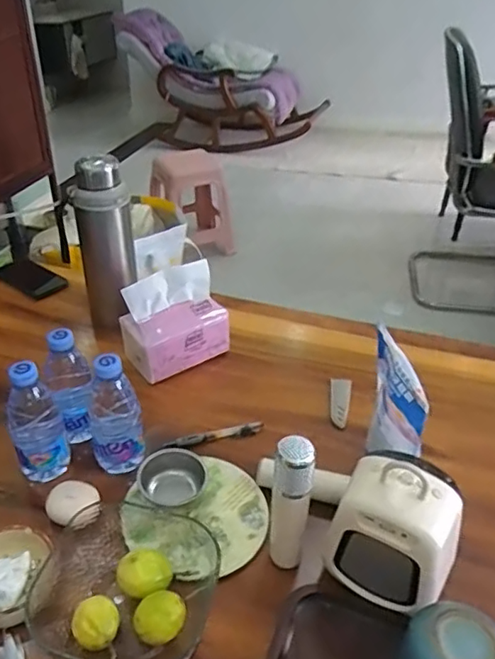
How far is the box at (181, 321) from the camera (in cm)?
86.3
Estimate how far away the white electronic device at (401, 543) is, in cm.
53.7
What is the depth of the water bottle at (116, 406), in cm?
69.8
